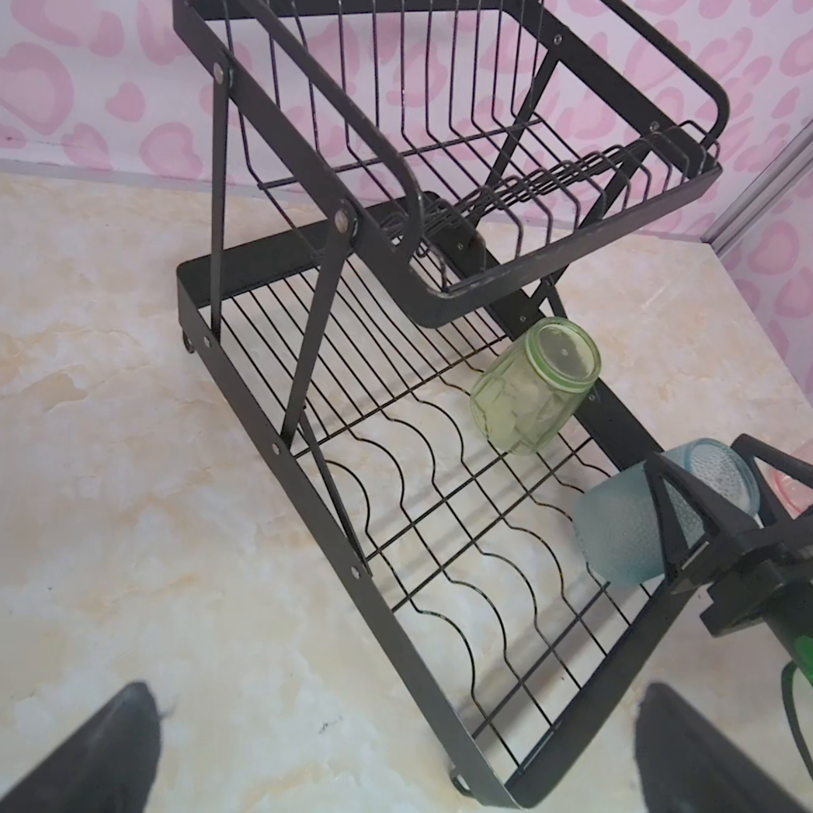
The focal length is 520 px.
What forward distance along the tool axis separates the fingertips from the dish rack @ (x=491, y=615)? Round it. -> ~0.23 m
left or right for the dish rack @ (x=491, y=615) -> right
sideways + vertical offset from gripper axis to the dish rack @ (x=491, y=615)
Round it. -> right: 0.08 m / down: 0.22 m
